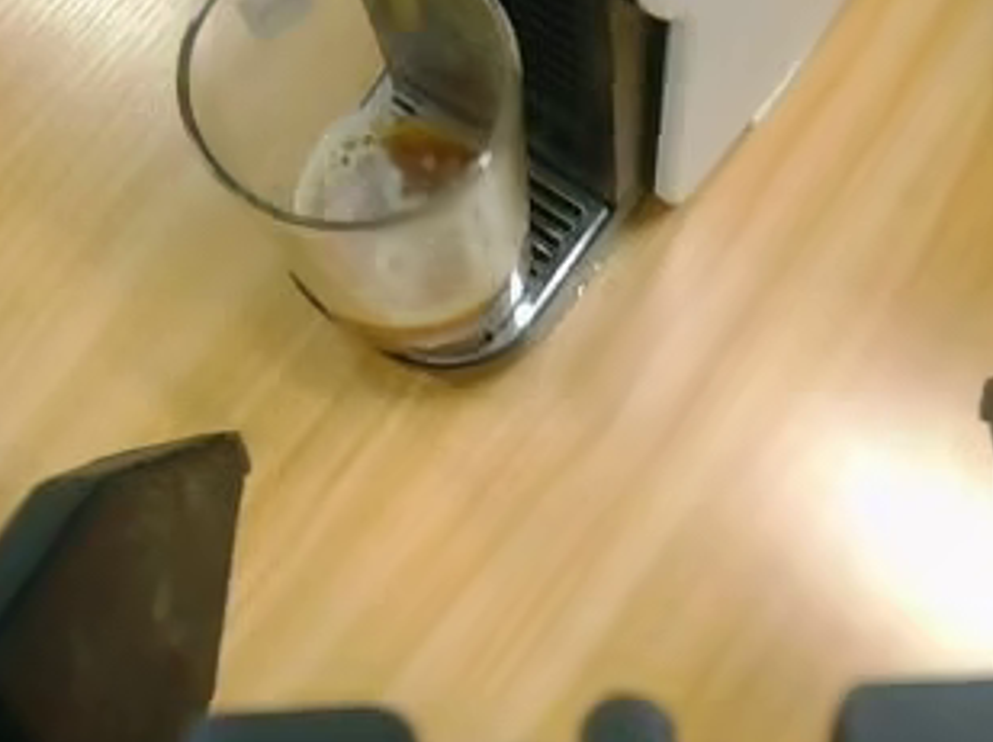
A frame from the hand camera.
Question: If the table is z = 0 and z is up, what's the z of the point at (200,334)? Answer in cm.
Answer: 0.0

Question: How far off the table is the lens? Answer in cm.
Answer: 28.4

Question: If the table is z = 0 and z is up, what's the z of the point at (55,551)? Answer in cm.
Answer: 19.9

